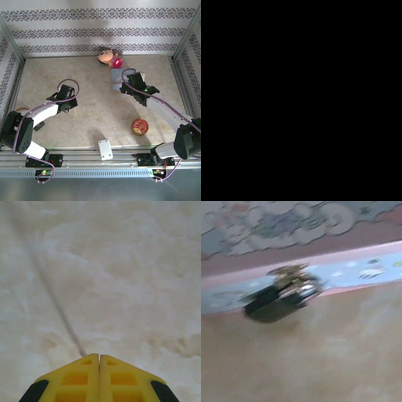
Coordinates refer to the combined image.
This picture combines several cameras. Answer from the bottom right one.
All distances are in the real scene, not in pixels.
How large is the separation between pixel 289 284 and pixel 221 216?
56mm

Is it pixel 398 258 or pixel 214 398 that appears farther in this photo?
pixel 214 398

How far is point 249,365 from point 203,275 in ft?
0.28

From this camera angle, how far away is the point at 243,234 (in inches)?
8.28

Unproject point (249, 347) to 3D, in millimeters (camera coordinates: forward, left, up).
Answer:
(269, 35, -32)

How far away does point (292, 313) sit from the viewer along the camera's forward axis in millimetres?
271

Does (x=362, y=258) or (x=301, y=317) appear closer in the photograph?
(x=362, y=258)

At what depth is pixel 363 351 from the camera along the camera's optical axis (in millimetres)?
255

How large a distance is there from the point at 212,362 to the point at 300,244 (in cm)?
11.6

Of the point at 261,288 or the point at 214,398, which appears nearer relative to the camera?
the point at 261,288

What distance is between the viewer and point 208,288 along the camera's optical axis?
0.22m

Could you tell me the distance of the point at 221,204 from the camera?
0.716ft

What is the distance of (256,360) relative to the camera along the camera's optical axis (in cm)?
26.5

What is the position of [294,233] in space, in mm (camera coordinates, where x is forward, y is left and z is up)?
(206, 3, 37)

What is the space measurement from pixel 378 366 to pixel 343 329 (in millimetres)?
35

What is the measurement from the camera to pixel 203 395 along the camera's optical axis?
264mm

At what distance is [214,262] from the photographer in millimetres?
208

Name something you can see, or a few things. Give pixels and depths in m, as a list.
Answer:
- tiny padlock (276, 301): 0.236 m
